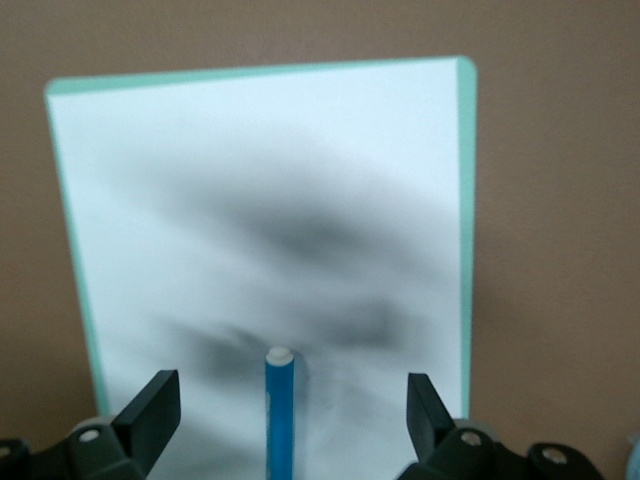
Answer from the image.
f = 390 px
Input: What depth does the camera see point (x=488, y=189) at? Answer in a sentence.
Output: I'd say 20.6 centimeters.
Input: depth of point (x=292, y=330)
Tell me briefly.
Output: Close to 22.0 centimeters.
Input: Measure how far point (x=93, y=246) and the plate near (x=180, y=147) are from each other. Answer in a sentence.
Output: I'd need a view that shows the plate, and this one doesn't.
Input: Locate the blue marker with one point.
Output: (x=280, y=414)
